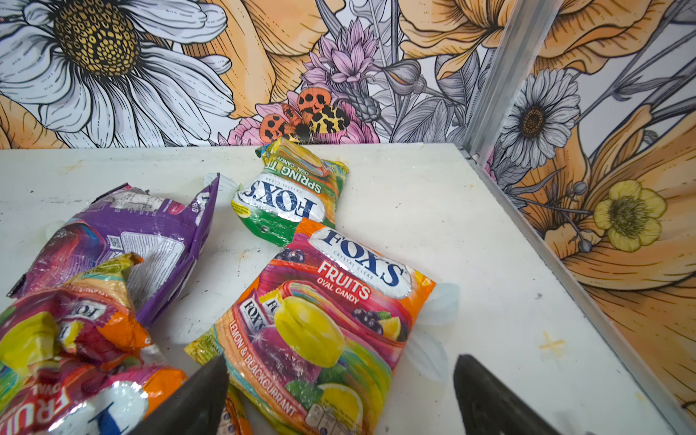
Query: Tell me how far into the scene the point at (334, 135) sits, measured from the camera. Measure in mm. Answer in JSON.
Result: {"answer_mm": 434}
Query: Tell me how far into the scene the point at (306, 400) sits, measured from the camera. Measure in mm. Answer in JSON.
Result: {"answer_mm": 143}
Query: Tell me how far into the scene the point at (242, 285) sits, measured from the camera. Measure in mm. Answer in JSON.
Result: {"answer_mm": 225}
